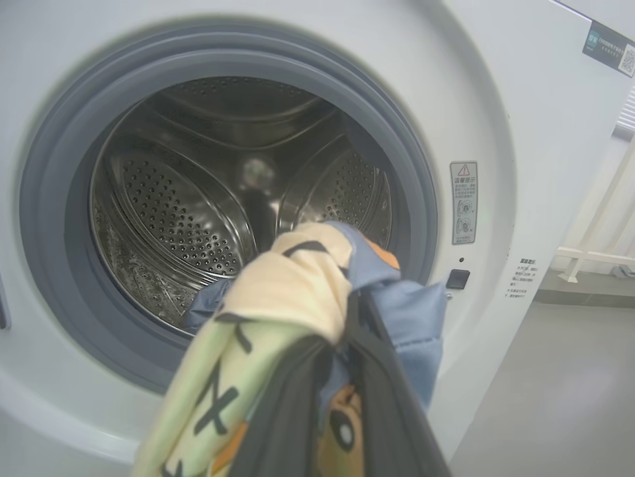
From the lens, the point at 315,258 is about 80 millimetres away.
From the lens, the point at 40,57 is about 205 millimetres away.
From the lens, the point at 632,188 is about 1300 millimetres away.
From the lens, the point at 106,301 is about 317 millimetres away.
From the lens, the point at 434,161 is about 273 millimetres away.
